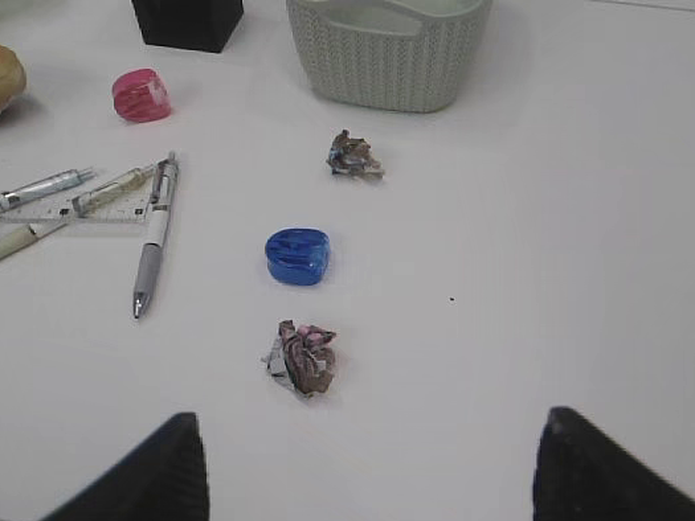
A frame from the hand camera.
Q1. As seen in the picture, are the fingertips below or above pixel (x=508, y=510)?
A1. above

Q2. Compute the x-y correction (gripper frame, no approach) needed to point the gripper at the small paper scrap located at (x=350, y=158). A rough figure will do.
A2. left: 0.01 metres and down: 0.03 metres

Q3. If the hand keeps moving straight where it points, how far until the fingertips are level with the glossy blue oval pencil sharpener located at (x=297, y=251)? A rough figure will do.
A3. 0.29 metres

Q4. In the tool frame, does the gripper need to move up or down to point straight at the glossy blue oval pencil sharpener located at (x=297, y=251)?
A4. down

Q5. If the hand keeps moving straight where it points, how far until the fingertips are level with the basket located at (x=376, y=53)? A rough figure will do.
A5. 0.41 metres

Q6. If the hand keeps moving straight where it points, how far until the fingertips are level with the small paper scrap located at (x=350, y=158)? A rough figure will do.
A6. 0.37 metres

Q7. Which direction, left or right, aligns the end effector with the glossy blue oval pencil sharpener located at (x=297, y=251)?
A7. left

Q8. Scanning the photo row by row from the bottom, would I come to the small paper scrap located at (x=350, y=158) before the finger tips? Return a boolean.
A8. false

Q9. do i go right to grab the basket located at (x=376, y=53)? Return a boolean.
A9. true

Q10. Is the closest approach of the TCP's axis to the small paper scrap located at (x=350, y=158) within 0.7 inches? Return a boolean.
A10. false

